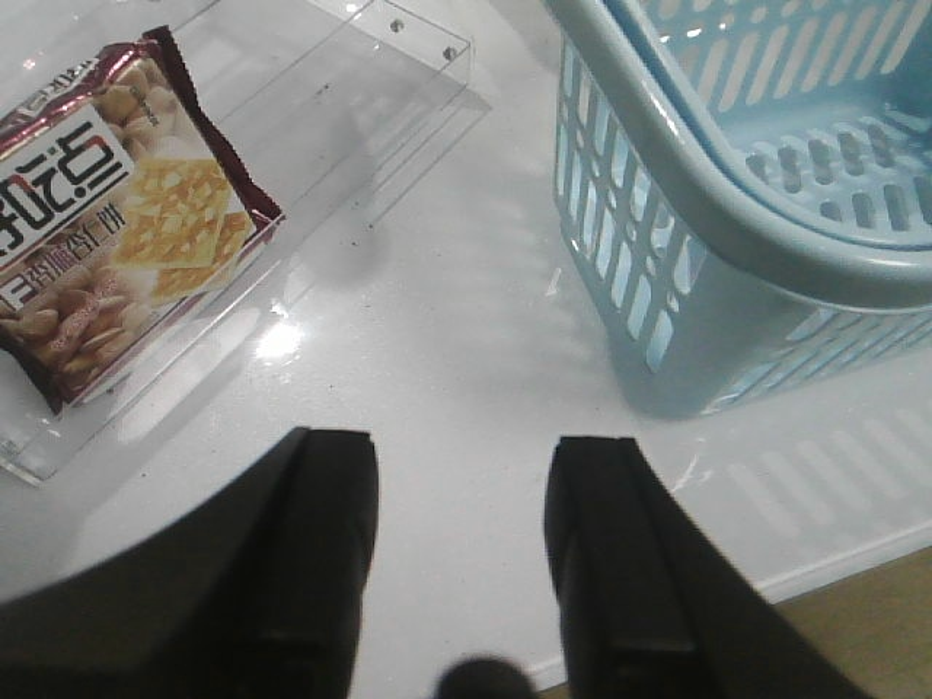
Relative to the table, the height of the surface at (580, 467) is twenty-three centimetres.
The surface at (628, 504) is twenty-four centimetres above the table.
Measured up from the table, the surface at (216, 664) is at twenty-six centimetres.
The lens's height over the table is thirty-four centimetres.
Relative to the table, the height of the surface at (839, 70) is three centimetres.
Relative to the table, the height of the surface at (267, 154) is zero centimetres.
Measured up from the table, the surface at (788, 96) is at two centimetres.
